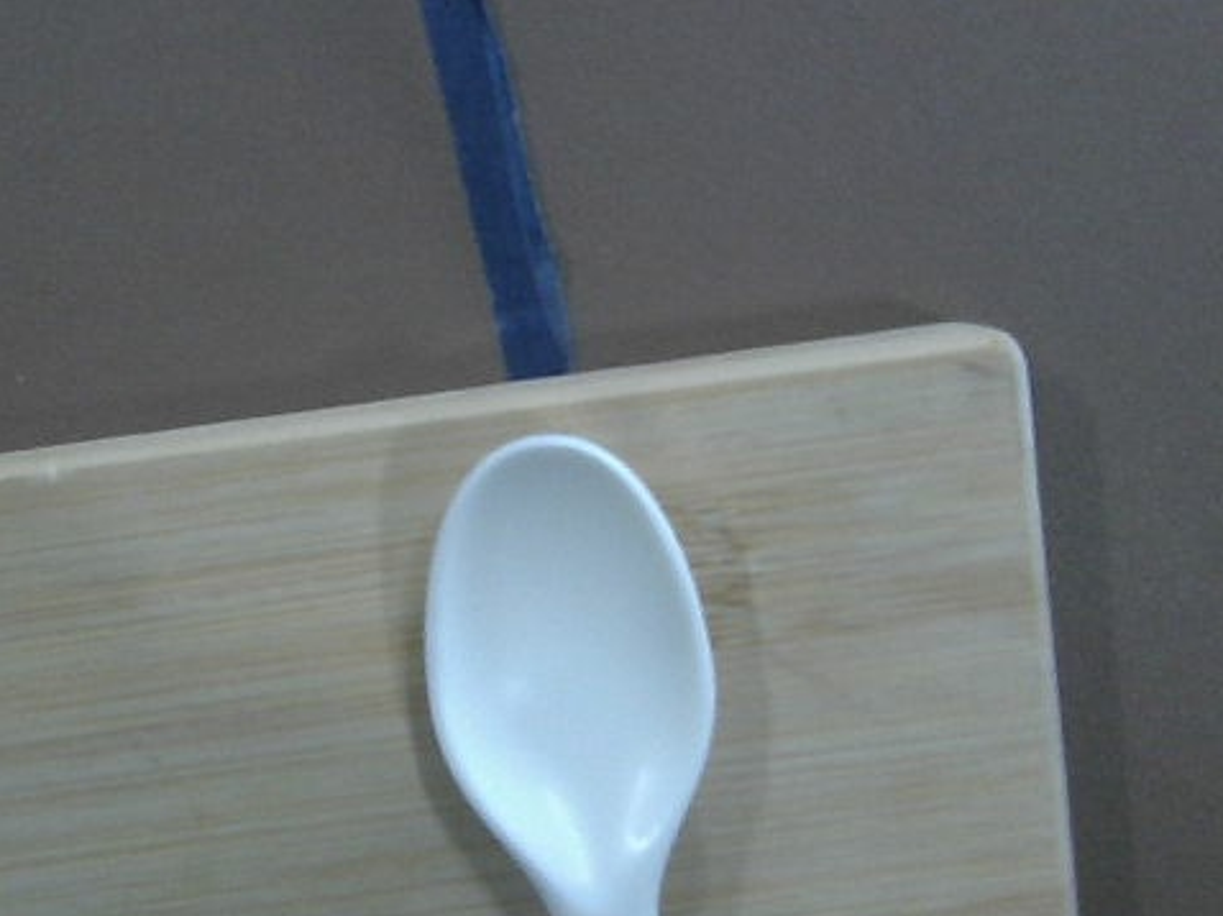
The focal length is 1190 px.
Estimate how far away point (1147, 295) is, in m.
0.156
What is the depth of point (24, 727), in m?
0.145
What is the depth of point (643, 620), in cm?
13.8
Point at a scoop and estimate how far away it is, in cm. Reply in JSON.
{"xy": [569, 674], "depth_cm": 13.9}
